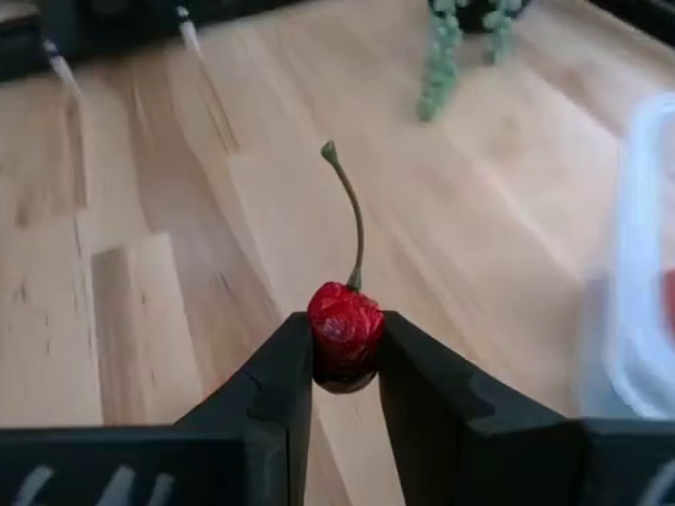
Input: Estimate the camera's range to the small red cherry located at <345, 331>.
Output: 10.1 centimetres.
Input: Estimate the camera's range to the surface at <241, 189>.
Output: 27.2 centimetres.
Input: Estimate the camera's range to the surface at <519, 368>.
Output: 19.7 centimetres.
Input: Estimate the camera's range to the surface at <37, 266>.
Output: 24.1 centimetres.
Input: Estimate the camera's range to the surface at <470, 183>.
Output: 26.6 centimetres.
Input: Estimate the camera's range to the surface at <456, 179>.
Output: 26.9 centimetres.
